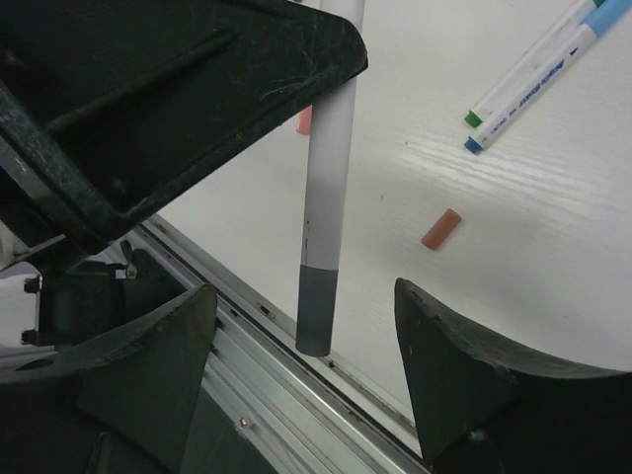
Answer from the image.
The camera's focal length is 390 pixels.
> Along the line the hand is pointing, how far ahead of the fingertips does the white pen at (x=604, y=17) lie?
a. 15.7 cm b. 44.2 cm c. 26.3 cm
a
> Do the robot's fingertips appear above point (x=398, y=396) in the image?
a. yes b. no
a
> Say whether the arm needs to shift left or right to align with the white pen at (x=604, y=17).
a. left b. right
b
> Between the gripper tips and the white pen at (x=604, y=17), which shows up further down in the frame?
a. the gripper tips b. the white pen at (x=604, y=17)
a
